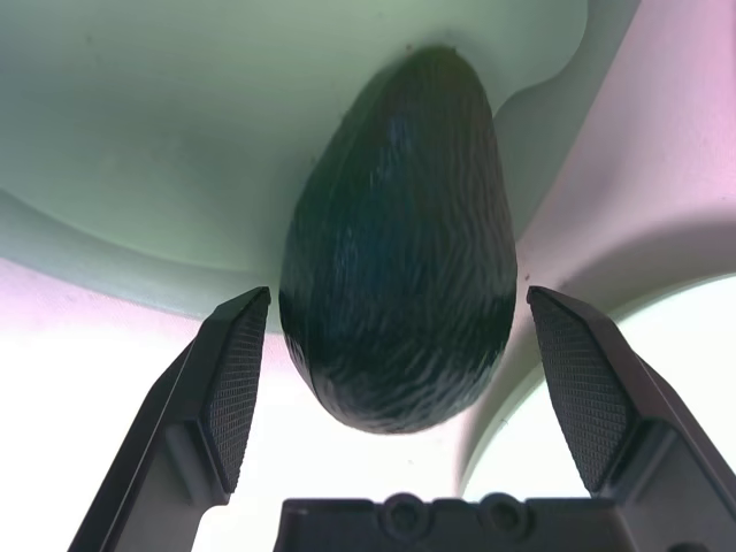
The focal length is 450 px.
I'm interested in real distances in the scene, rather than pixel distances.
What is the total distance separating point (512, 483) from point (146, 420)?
5.79 inches

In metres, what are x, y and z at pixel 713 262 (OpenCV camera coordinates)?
(0.118, -0.004, 0.151)

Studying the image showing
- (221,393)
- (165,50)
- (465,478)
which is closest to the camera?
(221,393)

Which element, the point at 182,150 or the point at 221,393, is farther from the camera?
the point at 182,150

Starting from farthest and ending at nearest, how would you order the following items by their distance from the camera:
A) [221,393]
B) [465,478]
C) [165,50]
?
1. [465,478]
2. [165,50]
3. [221,393]

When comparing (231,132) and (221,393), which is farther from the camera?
(231,132)

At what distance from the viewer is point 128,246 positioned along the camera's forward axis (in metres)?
0.14

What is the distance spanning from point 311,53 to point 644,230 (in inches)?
4.66

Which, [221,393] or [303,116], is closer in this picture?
[221,393]

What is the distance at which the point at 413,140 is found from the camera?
0.10 metres

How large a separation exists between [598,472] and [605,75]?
0.11 meters

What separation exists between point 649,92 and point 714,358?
0.320ft

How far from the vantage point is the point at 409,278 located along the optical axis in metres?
0.10

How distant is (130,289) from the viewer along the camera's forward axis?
0.477ft

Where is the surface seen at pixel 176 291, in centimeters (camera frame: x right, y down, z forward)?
(-6.0, 0.5, 14.7)

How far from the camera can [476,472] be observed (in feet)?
0.56

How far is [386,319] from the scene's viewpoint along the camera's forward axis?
102 mm

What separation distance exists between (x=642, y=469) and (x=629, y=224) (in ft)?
0.30

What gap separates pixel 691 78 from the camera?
5.24 inches

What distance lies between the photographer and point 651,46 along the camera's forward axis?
0.425ft

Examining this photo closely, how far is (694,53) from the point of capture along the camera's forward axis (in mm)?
131

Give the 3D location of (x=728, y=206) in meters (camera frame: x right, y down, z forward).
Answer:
(0.119, -0.023, 0.146)
